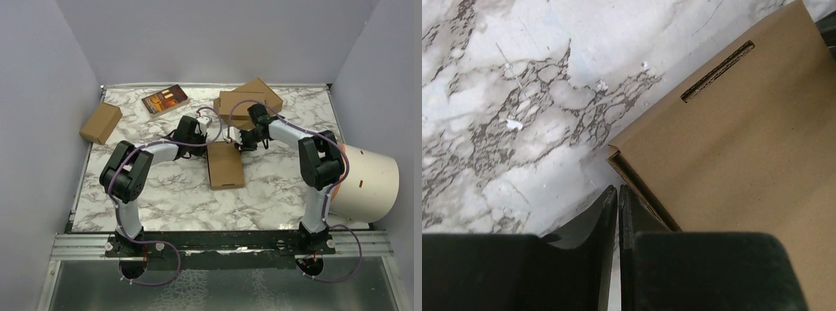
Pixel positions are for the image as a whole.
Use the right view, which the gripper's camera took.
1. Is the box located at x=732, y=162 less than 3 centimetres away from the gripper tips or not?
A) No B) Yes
A
